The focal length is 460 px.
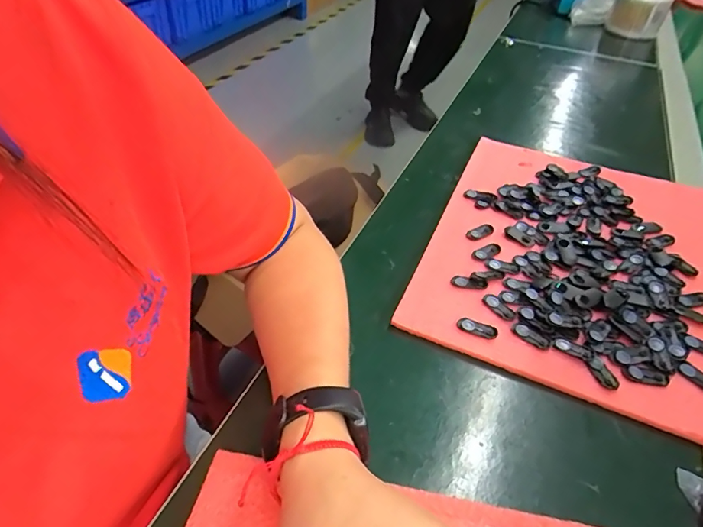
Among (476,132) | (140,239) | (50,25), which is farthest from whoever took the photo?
(476,132)

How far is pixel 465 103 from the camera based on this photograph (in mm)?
679

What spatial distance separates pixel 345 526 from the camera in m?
0.179

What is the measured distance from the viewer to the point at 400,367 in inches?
13.70

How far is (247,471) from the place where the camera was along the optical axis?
0.277m

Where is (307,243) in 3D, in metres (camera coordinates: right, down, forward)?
(-0.034, -0.016, 0.356)

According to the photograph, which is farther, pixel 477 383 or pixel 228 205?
pixel 477 383

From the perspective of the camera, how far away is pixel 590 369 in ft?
1.120

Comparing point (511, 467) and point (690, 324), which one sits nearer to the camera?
point (511, 467)

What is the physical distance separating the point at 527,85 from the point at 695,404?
586 millimetres

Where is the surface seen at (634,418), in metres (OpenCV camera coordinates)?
(0.198, 0.108, 0.320)

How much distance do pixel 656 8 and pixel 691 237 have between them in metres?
0.714

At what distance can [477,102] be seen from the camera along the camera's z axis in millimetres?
680

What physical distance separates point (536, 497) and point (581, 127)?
1.804 ft

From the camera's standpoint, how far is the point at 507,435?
0.310 m

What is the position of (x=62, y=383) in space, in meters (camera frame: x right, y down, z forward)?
(-0.122, 0.051, 0.193)

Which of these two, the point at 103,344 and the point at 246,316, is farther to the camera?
the point at 246,316

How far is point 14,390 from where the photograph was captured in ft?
0.582

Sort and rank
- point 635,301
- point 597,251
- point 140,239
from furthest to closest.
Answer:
1. point 597,251
2. point 635,301
3. point 140,239

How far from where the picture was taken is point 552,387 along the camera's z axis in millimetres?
338

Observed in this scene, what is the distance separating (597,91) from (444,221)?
1.546 feet

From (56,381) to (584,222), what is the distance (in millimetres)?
464

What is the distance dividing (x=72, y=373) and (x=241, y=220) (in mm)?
132
